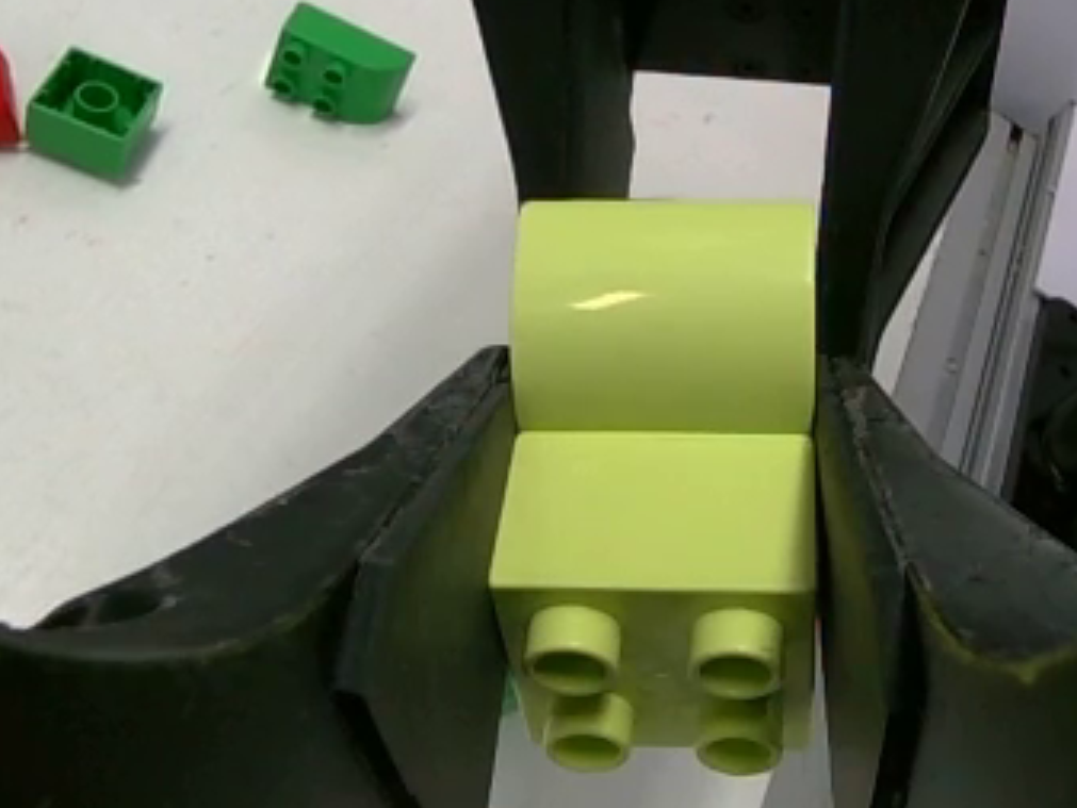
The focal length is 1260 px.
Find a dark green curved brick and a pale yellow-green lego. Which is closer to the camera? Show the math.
Dark green curved brick: at (330, 68), depth ≈ 46.8 cm
Pale yellow-green lego: at (656, 550), depth ≈ 12.0 cm
Compare the depths: 12.0 < 46.8
Closer to the camera: pale yellow-green lego
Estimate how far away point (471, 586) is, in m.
0.115
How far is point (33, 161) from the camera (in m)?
0.414
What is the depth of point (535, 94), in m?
0.171
